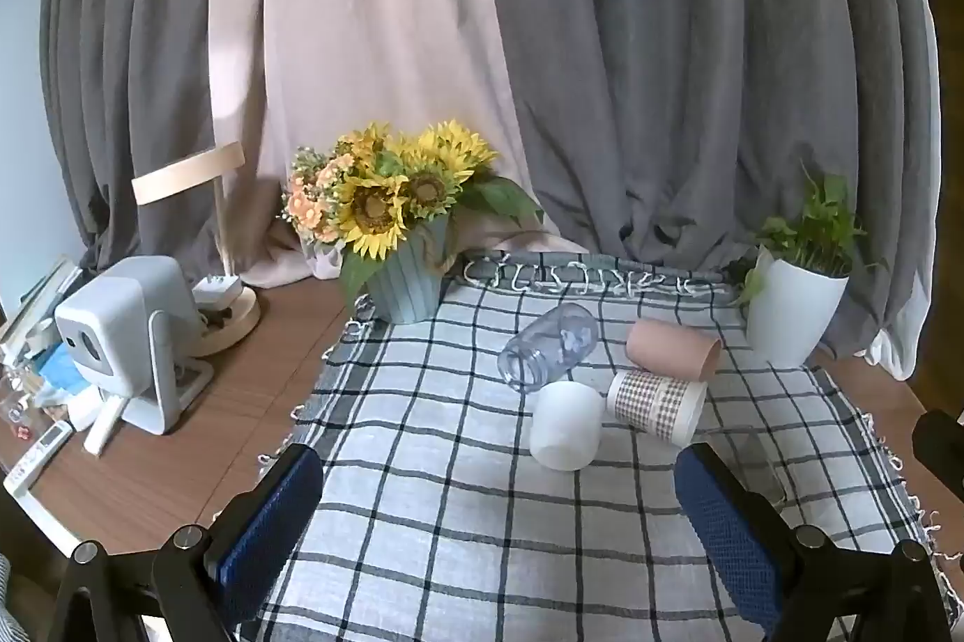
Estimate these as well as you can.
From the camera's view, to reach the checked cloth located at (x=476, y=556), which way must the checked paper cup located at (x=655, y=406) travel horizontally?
Left
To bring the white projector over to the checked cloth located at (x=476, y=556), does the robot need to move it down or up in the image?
Down
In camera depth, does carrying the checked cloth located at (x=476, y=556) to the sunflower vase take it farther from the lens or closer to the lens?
Farther
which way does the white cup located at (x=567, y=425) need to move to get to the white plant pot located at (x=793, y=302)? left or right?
Right
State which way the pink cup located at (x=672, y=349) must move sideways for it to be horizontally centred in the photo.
Left
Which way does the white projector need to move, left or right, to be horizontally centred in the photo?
Right
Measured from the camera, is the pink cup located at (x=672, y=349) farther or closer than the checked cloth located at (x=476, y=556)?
Farther
